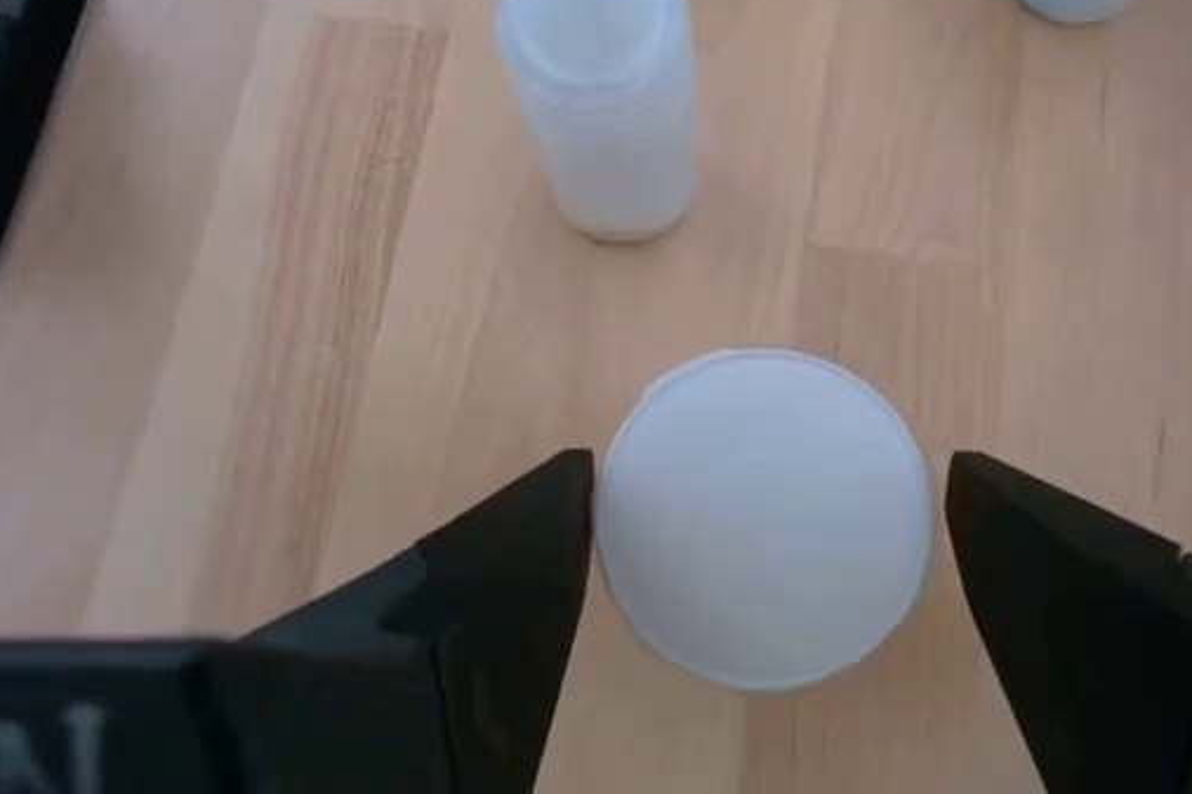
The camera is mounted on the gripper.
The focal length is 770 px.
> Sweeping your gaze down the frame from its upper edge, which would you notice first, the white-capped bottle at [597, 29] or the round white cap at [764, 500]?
the white-capped bottle
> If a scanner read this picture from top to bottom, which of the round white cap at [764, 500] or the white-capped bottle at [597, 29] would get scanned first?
the white-capped bottle
